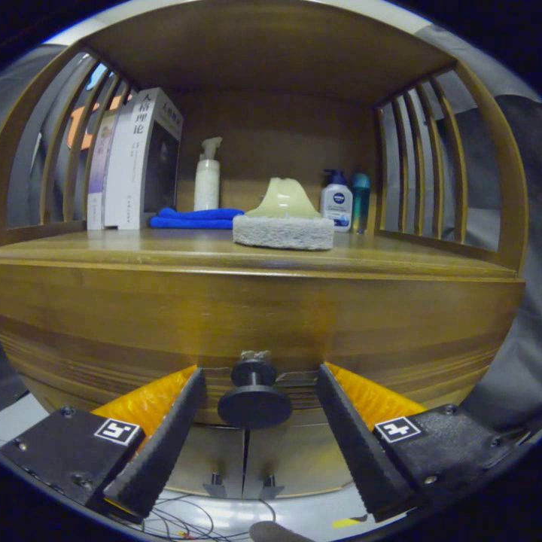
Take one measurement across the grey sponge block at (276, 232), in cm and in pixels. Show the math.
Real span ≈ 6.7 cm
Endpoints: (232, 231), (333, 234)
Span in the image = √((333 - 232)² + (234 - 231)²) = 101 px
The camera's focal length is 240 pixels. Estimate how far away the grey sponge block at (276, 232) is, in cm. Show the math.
Depth = focal length × real span / span in the image = 240 × 6.7 / 101 = 15.9 cm
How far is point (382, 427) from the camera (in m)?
0.062
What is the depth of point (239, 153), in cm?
42.1
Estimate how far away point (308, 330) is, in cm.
13.2
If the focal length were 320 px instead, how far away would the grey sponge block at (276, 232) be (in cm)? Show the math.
Depth = focal length × real span / span in the image = 320 × 6.7 / 101 = 21.2 cm
